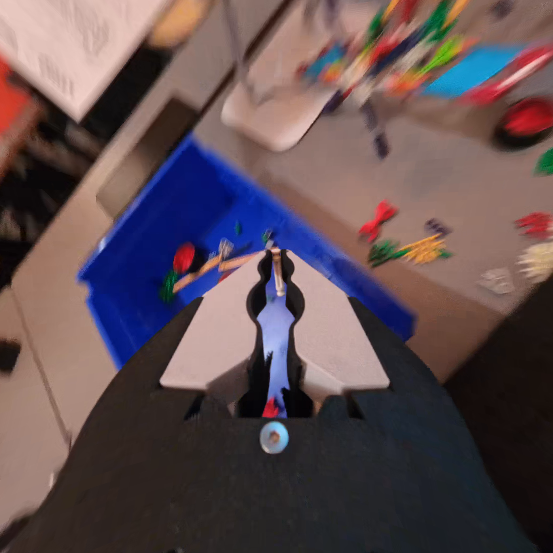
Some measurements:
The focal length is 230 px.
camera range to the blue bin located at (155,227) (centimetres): 29
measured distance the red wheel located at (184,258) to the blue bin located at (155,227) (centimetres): 5
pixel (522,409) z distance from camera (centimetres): 18
